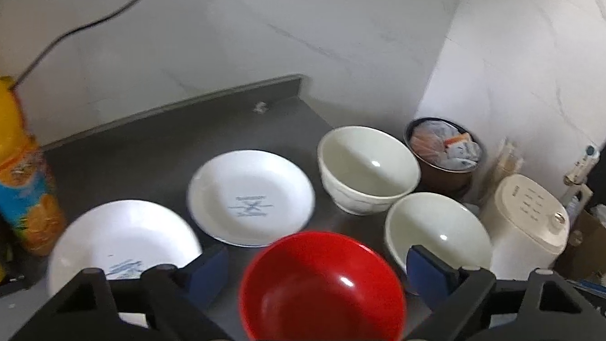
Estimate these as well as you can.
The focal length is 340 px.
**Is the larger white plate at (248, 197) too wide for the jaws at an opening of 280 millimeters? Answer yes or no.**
No

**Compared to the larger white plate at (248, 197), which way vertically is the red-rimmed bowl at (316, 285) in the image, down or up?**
Down

